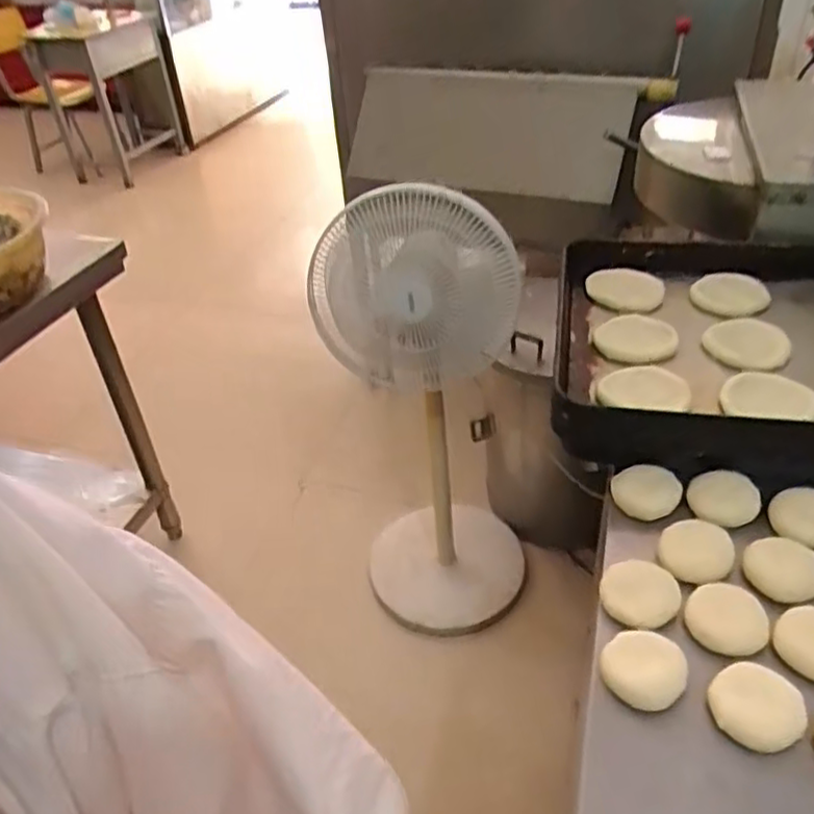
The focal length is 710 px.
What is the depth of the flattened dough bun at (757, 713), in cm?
56.5
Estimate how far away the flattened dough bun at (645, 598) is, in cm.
65.3
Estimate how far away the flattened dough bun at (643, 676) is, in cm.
59.3
